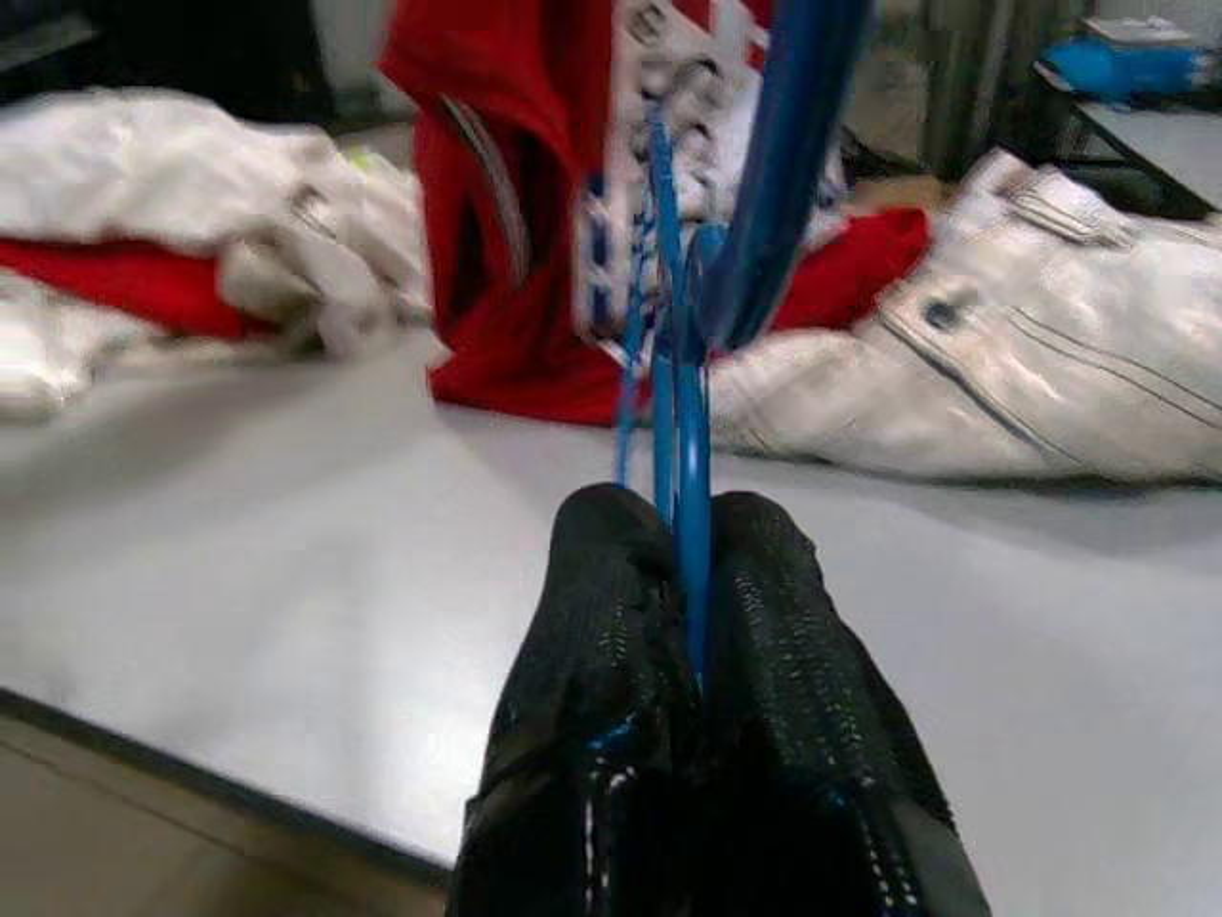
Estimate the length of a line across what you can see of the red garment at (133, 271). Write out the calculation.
Real size ≈ 4.7 cm
Endpoints: (125, 309), (141, 242)
Size in the image = √((141 - 125)² + (309 - 242)²) = 69 px
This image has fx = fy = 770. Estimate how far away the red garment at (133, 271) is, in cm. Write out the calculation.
Distance = focal length · real size / size in the image = 770 · 4.7 / 69 = 52.4 cm
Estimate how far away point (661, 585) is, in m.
0.074
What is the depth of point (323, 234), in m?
0.504
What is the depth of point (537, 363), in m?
0.394
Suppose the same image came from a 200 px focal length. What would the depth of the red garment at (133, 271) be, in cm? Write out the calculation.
Distance = focal length · real size / size in the image = 200 · 4.7 / 69 = 13.6 cm
